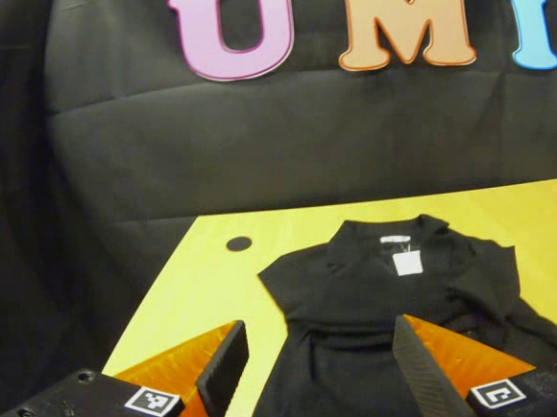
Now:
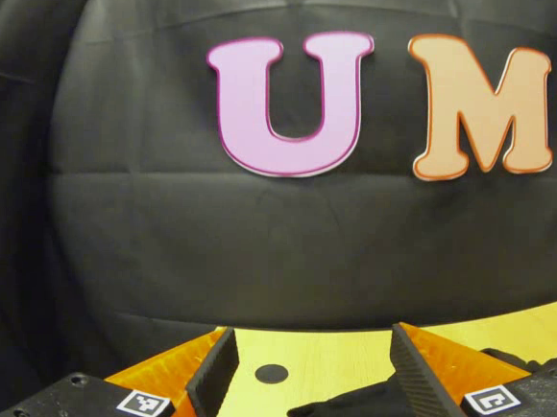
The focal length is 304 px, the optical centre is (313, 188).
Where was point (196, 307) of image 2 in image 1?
[180, 202]
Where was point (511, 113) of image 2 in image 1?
[427, 17]
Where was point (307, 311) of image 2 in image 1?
[270, 192]
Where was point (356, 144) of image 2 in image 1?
[292, 48]
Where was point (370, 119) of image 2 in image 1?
[302, 30]
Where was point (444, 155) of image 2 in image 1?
[365, 51]
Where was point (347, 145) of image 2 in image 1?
[284, 49]
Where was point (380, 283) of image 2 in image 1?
[327, 163]
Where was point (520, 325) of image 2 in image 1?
[460, 204]
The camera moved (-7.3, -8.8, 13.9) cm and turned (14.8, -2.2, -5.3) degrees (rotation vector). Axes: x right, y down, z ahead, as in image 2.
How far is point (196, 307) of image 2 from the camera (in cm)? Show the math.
In image 1: (180, 202)
Lens distortion: too large to triangulate
Estimated depth ≈ 53.8 cm
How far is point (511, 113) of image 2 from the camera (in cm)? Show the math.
In image 1: (427, 17)
Lens distortion: too large to triangulate
Estimated depth ≈ 47.6 cm
